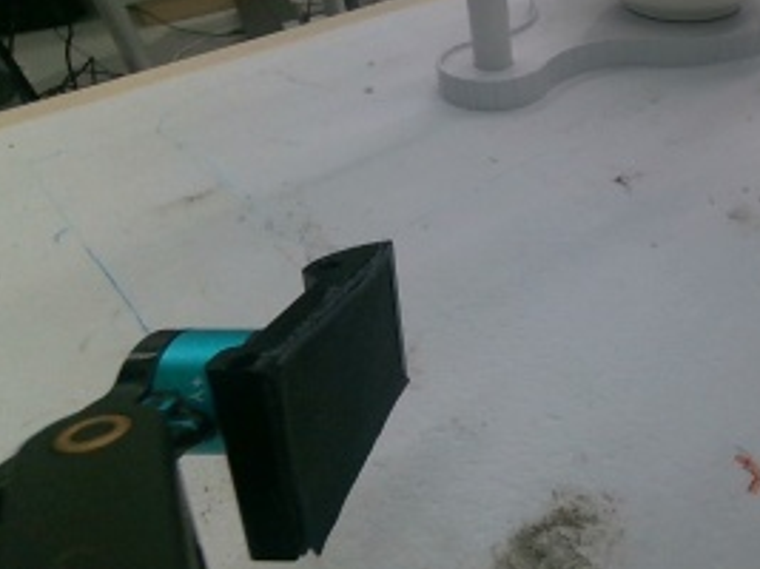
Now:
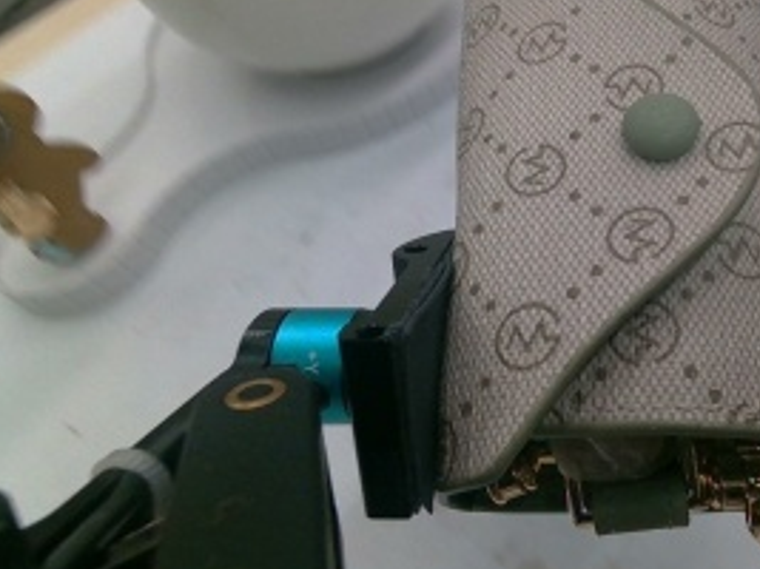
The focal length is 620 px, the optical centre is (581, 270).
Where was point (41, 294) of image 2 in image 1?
[474, 87]
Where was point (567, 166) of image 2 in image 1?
out of view
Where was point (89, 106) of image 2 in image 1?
hidden
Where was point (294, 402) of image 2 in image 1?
on the gripper
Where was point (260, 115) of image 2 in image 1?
[623, 31]
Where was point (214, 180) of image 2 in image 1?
[584, 62]
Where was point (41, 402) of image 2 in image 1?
[465, 146]
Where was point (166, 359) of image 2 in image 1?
[556, 140]
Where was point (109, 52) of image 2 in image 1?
hidden
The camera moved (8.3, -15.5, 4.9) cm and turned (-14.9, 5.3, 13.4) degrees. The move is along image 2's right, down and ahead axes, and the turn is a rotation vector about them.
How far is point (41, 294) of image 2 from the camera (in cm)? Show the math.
Match in image 1: (474, 87)
Lens distortion: small
Corrected for the turn = (474, 87) rotated by (14.9, -5.3, -13.4) degrees = (331, -70)
Parallax in y = -70 - 294 = -364 px
Pixels from centre = -70 - 270 = -340 px
Depth = (focal length * move down - pixels from centre * move ahead) / parallax = (620 * (-15.5) - (-340) * 4.9) / (-364) = (-9610 - (-1666)) / (-364) = -7944 / (-364) = 21.8 cm
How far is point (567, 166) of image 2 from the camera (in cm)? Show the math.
Match in image 1: out of view, so can't triangulate
Estimated depth: about 8.6 cm
